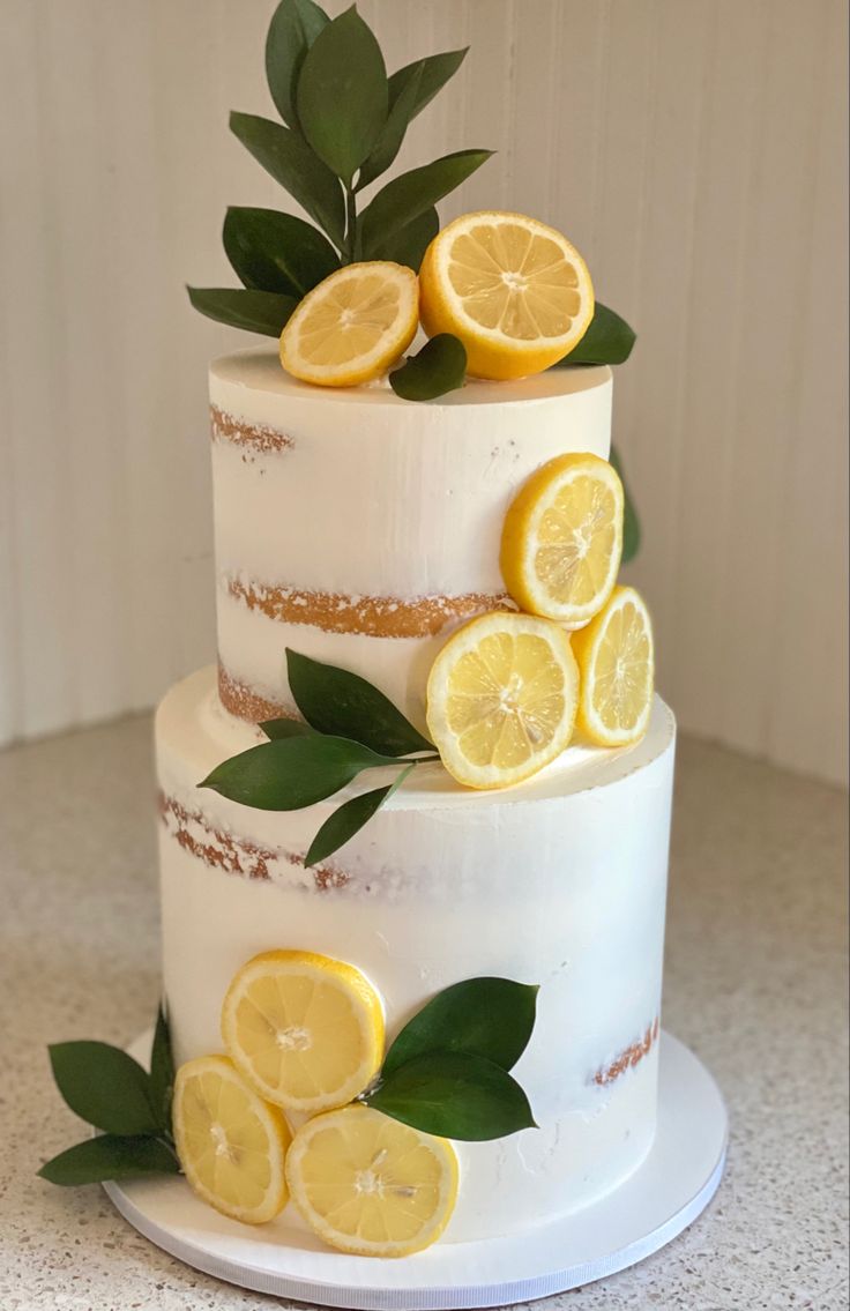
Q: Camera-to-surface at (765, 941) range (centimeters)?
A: 120.8
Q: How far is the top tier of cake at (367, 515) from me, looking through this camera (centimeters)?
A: 87.5
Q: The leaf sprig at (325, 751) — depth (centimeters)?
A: 87.5
